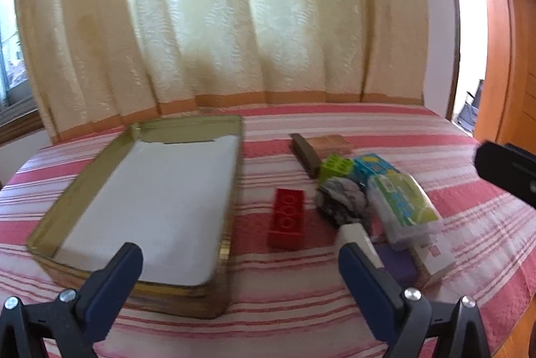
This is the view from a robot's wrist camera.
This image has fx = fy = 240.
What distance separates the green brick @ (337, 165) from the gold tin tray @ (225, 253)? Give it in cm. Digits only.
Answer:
16.2
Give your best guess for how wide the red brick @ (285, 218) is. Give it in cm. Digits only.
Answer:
3.1
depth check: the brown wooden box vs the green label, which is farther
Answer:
brown wooden box
